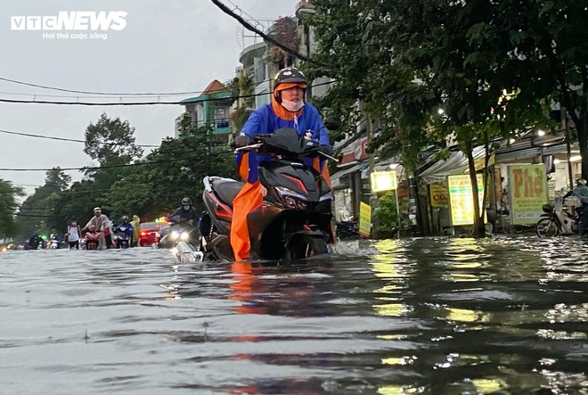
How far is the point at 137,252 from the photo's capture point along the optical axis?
555 inches

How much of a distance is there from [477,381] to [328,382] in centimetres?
31

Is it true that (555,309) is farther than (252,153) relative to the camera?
No

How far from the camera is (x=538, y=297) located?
3.17 meters

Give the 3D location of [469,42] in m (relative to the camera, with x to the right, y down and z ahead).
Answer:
(2.28, -2.00, 9.98)

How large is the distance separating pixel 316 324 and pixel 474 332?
0.52m

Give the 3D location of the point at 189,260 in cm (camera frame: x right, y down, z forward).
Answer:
(-104, 63, 765)

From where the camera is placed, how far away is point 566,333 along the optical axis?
87.9 inches

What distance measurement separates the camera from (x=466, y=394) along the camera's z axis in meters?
1.47

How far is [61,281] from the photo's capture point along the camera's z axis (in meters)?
5.38

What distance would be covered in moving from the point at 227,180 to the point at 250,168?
1021 millimetres

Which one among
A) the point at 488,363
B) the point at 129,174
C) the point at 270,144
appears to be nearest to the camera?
the point at 488,363

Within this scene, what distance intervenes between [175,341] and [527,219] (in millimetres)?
15655

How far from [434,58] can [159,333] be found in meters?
9.37

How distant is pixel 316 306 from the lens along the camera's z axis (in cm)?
306

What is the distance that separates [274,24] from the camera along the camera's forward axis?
4159 centimetres

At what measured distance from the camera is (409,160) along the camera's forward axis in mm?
18953

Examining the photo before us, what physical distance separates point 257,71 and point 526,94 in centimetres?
4363

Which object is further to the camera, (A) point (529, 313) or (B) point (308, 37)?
(B) point (308, 37)

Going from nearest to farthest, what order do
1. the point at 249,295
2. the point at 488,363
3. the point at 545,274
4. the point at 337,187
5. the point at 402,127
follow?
1. the point at 488,363
2. the point at 249,295
3. the point at 545,274
4. the point at 402,127
5. the point at 337,187

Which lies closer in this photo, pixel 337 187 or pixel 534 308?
pixel 534 308

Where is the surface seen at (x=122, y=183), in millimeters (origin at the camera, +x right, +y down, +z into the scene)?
(-12785, -1063, 57562)

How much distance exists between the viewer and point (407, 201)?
995 inches
